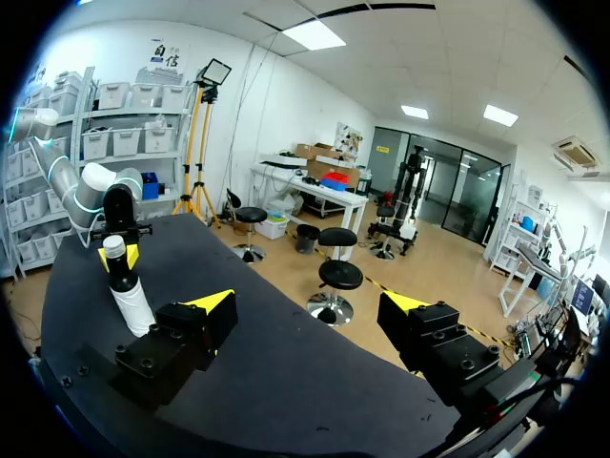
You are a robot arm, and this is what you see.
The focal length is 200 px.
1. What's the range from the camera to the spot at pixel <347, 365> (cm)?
30.5
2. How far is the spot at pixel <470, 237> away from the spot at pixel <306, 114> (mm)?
4792
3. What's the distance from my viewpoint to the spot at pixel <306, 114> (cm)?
311.0
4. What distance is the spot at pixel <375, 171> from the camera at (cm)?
545.3
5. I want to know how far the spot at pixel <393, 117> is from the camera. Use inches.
176.9
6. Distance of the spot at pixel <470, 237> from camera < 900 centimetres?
Yes.
